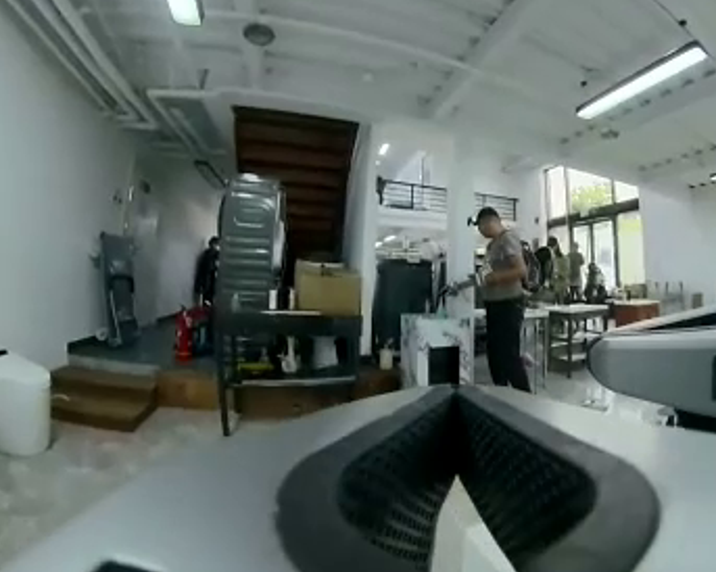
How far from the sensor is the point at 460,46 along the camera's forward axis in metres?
1.90

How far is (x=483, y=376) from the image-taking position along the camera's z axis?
3114mm

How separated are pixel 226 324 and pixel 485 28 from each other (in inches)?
107.42

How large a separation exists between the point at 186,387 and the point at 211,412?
0.923 feet

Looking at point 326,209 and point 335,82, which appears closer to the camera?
point 335,82

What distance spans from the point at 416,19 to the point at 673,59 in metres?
1.82

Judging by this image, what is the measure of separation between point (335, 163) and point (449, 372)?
8.437ft

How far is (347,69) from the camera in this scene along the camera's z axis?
2.44 metres

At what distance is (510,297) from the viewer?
84.16 inches

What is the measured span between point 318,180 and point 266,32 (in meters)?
2.14

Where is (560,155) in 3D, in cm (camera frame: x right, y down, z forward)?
(246.6, -161.6, 314.9)

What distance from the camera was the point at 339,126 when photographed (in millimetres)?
3193

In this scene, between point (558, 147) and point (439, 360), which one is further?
point (558, 147)

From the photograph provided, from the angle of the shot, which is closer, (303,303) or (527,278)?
(527,278)

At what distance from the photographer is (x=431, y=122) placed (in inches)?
111.21

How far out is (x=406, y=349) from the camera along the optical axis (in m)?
2.70

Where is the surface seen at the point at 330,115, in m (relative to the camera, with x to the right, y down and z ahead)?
(-0.336, -1.649, 2.904)

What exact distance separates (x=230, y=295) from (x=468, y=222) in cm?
225.2

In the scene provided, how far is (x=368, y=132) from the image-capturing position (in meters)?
3.09

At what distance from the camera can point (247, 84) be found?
2.63 meters

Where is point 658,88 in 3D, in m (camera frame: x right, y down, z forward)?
(2.637, -1.776, 1.647)
